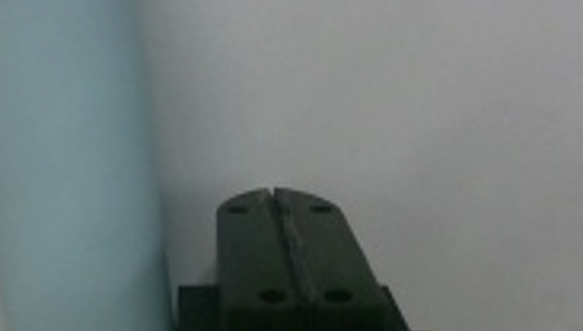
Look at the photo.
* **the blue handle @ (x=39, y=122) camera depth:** 0.078 m.
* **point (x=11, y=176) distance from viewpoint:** 0.078 m.
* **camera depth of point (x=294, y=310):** 0.072 m.
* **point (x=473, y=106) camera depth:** 0.131 m.
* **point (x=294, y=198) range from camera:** 0.100 m.
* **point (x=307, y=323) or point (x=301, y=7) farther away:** Point (x=301, y=7).
